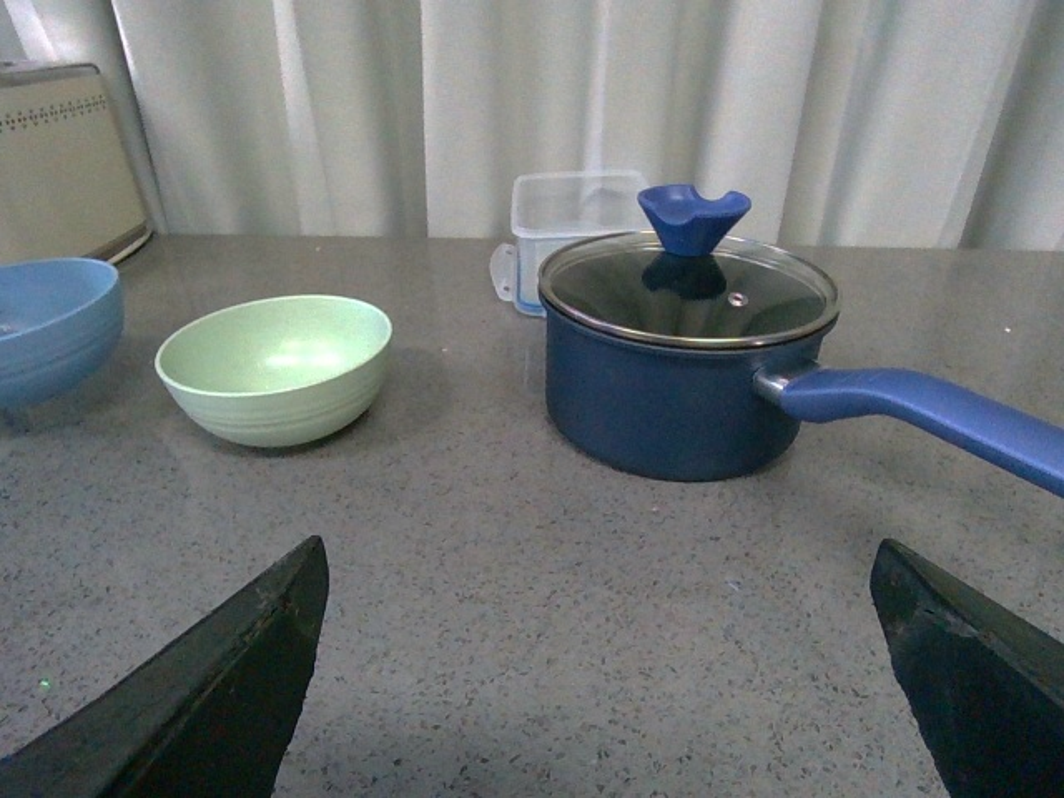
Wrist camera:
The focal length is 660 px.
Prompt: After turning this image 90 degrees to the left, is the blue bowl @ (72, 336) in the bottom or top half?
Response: Bottom

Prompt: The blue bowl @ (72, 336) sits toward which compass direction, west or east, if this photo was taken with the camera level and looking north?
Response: West

